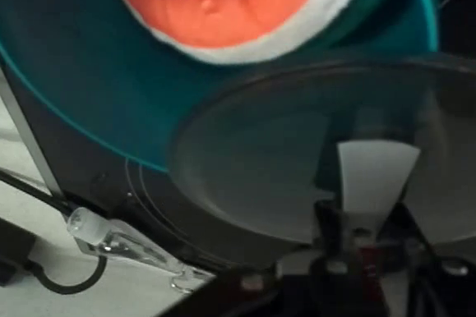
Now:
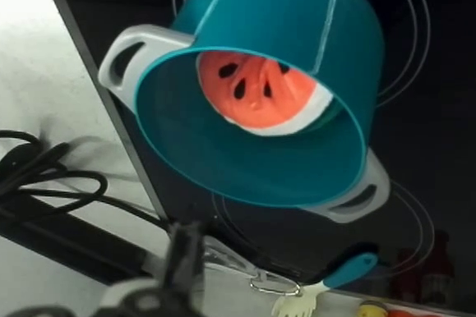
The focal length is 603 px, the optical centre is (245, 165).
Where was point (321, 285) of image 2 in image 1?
hidden
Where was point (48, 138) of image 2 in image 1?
out of view
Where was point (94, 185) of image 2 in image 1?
out of view
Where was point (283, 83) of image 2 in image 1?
out of view
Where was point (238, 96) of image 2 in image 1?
out of view
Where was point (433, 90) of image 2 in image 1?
out of view
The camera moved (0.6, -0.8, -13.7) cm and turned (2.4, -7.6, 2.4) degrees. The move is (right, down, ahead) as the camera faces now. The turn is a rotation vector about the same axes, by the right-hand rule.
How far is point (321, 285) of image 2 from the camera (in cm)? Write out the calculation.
Match in image 1: hidden, so can't triangulate
Depth by eye ≈ 56.7 cm
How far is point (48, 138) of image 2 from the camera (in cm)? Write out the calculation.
Match in image 1: out of view, so can't triangulate
Depth by eye ≈ 50.4 cm
